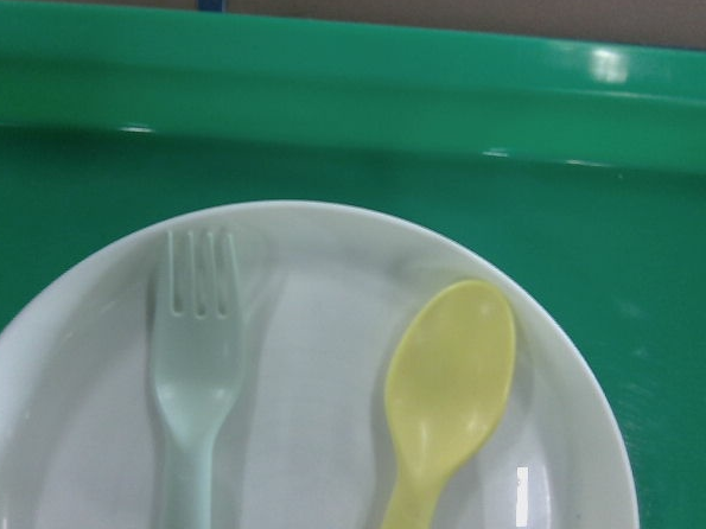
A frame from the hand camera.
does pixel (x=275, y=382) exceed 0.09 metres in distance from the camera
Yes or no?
Yes

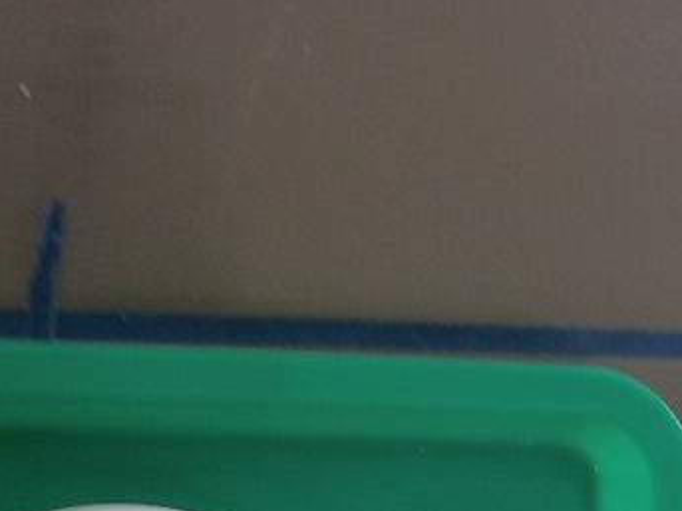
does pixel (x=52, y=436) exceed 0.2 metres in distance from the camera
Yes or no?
Yes

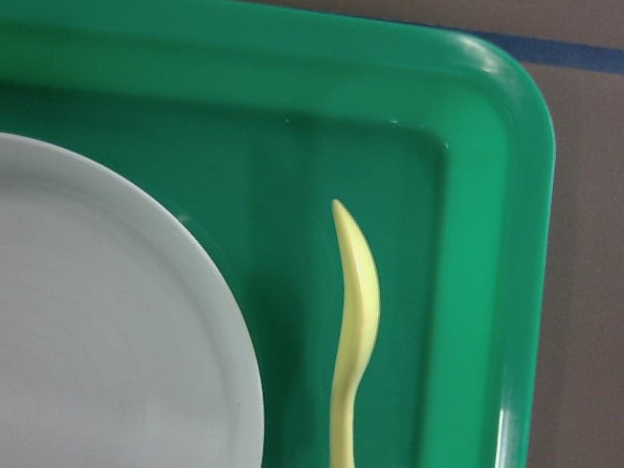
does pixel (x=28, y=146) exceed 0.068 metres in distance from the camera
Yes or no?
Yes

